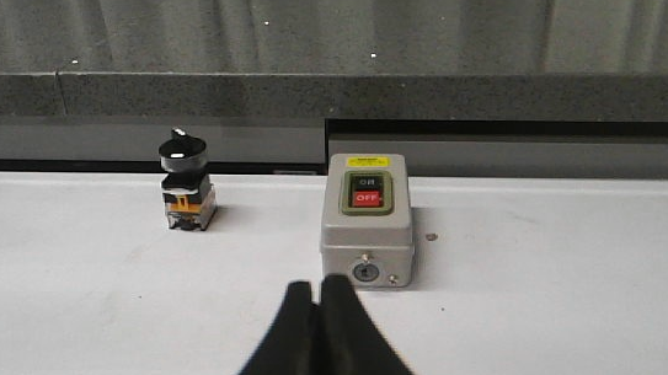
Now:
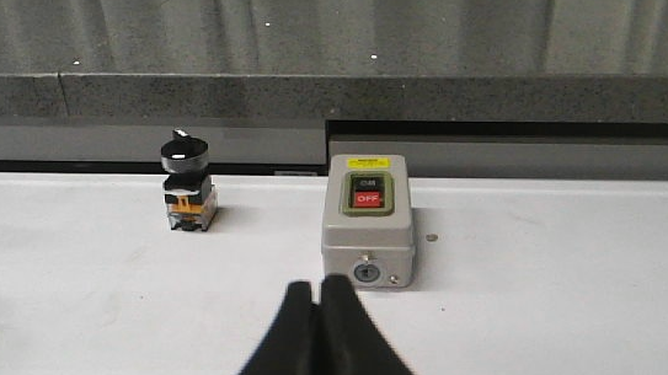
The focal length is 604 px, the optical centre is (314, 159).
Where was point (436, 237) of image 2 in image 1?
[435, 237]
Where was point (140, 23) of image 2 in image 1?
[139, 22]
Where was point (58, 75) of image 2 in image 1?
[56, 74]
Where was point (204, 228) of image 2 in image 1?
[203, 227]
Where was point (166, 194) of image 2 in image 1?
[165, 194]
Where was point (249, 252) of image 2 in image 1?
[248, 252]
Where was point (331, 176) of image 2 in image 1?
[330, 175]
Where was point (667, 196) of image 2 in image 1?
[667, 195]
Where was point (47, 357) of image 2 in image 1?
[45, 357]
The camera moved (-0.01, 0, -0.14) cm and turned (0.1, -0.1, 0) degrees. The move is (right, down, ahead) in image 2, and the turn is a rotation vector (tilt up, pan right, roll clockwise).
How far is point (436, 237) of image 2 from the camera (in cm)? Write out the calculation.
Match in image 1: (435, 237)
Lens distortion: small
Corrected for the turn = (435, 237) rotated by (-0.1, 0.1, 0) degrees = (436, 238)
Disparity in y = 238 − 237 = 1 px, too small to triangulate
Depth by eye ≈ 44.3 cm
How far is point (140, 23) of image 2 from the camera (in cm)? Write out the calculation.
Match in image 1: (139, 22)
Lens distortion: small
Corrected for the turn = (139, 22) rotated by (-0.1, 0.1, 0) degrees = (140, 23)
Disparity in x = 140 − 140 = 0 px, too small to triangulate
Depth by eye ≈ 64.9 cm
